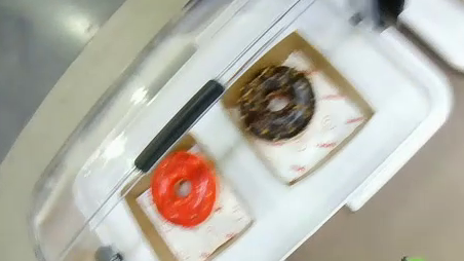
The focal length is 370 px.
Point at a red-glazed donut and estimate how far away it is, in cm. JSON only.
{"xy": [184, 170], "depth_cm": 44.3}
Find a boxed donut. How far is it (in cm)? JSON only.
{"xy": [293, 150], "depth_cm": 43.6}
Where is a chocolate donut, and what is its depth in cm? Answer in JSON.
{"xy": [277, 99], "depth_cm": 43.4}
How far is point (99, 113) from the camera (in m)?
0.33
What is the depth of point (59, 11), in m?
1.73
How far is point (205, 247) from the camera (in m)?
0.45
